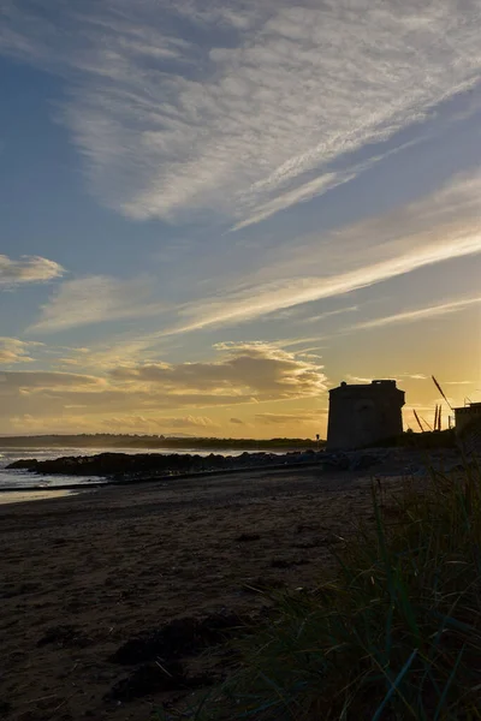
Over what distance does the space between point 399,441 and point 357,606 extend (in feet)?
100

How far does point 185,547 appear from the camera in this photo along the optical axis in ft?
26.5

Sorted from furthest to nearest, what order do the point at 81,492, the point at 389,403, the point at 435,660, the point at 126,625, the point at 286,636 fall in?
1. the point at 389,403
2. the point at 81,492
3. the point at 126,625
4. the point at 286,636
5. the point at 435,660

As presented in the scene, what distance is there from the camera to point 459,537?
11.4ft

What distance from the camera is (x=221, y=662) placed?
4.14 meters

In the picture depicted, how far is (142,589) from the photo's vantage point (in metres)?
6.11

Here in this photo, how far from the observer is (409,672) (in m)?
2.70

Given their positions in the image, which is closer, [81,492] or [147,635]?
[147,635]

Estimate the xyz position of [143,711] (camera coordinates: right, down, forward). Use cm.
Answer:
(-50, 183, 356)

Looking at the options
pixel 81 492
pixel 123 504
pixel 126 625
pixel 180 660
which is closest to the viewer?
pixel 180 660

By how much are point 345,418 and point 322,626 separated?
32.7 meters

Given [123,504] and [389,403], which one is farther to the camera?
[389,403]

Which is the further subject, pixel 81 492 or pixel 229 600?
pixel 81 492

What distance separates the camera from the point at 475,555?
3.25m

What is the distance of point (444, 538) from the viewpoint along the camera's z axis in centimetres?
363

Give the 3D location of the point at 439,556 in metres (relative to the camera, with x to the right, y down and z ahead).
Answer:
(1.00, 0.98, 3.43)

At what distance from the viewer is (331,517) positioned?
31.2 ft

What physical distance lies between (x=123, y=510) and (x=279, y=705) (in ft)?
41.0

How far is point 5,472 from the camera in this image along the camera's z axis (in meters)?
38.5

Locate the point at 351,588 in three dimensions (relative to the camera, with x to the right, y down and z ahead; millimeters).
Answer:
(543, 1111, 3338)

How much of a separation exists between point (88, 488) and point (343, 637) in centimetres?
2281

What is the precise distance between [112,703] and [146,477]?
24.2m

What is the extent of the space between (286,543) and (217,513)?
4204 millimetres
